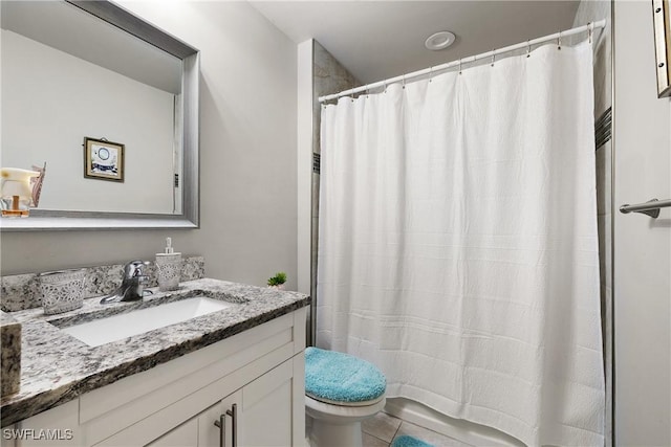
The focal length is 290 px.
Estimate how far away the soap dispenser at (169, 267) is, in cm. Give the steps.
Edge pixels: (168, 237), (168, 291)
True size ~ 19.2 cm
Apparent size = 291 - 237 = 54 px
Depth = focal length * true size / apparent size = 290 * 19.2 / 54 = 103.1 cm
